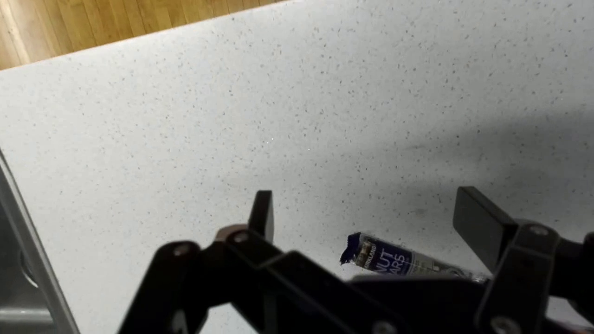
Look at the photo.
**How far back from the lens is point (200, 43)?
A) 0.369m B) 0.626m C) 0.217m**
A)

**Length of the straight line joining point (484, 256) and point (403, 32)?
A) 0.247m B) 2.135m C) 1.040m D) 0.506m**
A)

**depth of point (60, 242)
A) 0.132m B) 0.507m C) 0.259m D) 0.993m**
B)

**From where this photo was taken, how far away is point (254, 42)?
A) 0.039m B) 0.355m C) 0.170m D) 0.082m**
B)

**distance from camera to point (470, 92)?
A) 0.167m B) 0.322m**
B)

